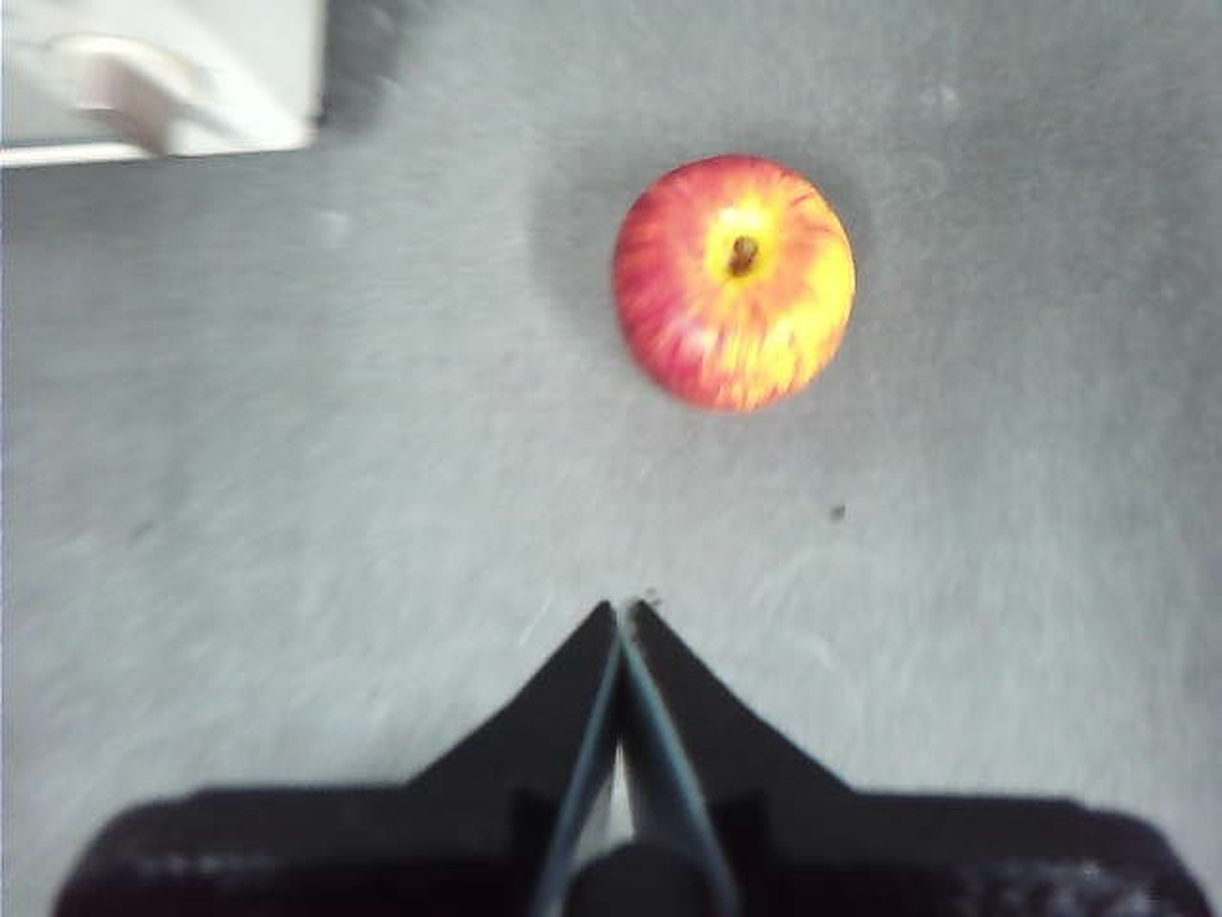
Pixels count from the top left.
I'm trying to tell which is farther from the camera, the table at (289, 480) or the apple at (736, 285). The table.
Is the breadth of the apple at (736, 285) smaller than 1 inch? No.
